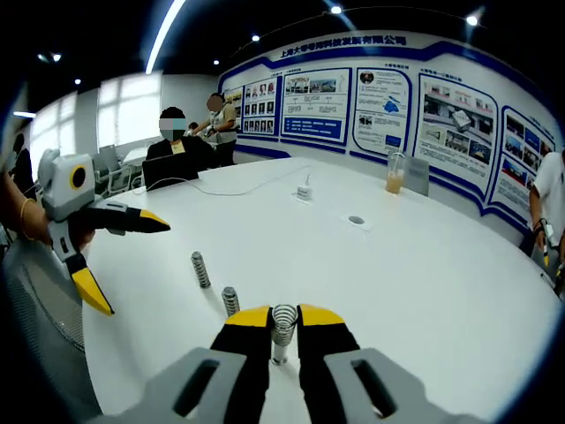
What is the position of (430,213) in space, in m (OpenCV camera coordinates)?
(0.545, -0.019, 0.544)

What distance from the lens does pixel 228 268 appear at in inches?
10.71

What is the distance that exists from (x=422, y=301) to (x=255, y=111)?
3659 millimetres

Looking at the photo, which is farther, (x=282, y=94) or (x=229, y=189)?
(x=282, y=94)

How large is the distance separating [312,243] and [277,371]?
24.2 centimetres

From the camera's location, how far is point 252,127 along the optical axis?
3279 millimetres

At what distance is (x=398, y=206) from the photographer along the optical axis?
1.851ft

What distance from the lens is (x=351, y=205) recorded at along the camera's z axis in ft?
1.75

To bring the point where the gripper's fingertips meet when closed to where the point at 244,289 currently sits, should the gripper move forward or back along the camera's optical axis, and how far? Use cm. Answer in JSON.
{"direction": "forward", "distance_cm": 11.5}

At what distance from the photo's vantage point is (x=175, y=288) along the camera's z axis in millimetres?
220

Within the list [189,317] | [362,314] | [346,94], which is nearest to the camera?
[189,317]

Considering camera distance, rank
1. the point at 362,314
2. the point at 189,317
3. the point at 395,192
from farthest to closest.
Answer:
the point at 395,192, the point at 362,314, the point at 189,317

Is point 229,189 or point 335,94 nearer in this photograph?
point 229,189

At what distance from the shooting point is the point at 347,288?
250 mm

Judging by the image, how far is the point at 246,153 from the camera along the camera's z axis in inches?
146.10

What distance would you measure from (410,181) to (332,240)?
1.47m

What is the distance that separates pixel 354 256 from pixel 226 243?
0.776ft

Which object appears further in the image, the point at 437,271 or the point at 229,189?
the point at 229,189

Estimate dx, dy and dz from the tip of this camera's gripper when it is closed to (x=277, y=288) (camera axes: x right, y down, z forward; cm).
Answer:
(-1.5, 3.6, 12.1)

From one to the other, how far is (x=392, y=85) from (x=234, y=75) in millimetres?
3404

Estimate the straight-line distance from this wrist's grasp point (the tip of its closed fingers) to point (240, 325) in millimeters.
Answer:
57

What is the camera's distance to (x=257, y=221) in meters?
0.41

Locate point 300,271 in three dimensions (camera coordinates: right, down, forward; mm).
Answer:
(23, 82, 279)

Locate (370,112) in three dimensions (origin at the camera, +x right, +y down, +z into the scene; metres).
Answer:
(0.973, -1.215, 1.722)

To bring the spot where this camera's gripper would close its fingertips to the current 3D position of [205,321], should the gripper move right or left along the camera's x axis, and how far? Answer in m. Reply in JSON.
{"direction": "left", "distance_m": 0.101}

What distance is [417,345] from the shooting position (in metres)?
0.15

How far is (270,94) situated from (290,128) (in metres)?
0.78
